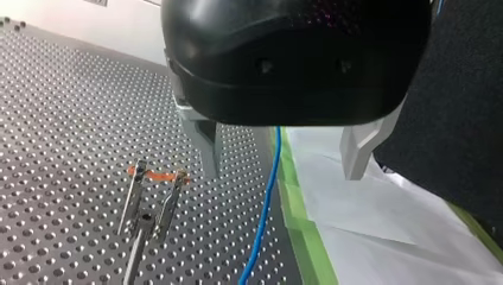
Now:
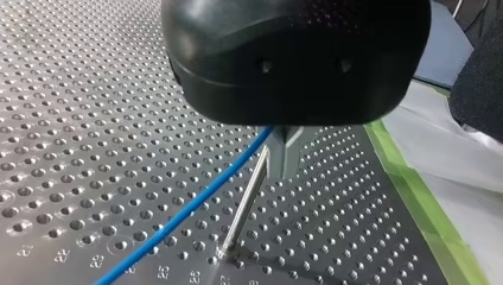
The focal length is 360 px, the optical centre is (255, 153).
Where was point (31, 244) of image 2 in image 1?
out of view
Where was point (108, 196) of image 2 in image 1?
[21, 274]
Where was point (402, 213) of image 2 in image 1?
[291, 267]
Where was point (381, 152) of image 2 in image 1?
[287, 207]
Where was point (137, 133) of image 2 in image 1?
[55, 208]
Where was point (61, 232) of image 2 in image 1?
out of view
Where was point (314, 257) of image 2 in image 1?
out of view
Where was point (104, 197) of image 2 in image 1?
[17, 275]
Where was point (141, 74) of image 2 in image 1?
[70, 144]
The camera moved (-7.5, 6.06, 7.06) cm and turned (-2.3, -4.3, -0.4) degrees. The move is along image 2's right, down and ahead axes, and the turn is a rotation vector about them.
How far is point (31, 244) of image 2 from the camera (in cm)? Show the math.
Same point in image 1: out of view, so can't triangulate
Depth ≈ 21.4 cm
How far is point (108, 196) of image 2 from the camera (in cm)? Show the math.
Same point in image 1: (21, 274)
Lens distortion: small
With the camera's turn undone = (21, 274) rotated by (2.3, 4.3, 0.4) degrees = (59, 252)
Parallax in y = 252 − 196 = 56 px
Pixels from centre = 252 − 153 = 99 px
Depth = (focal length × move down − pixels from centre × move ahead) ÷ parallax = (360 × 6.06 − 99 × 7.06) ÷ 56 = (2181.6 − 698.94) ÷ 56 = 1482.66 ÷ 56 = 26.5 cm
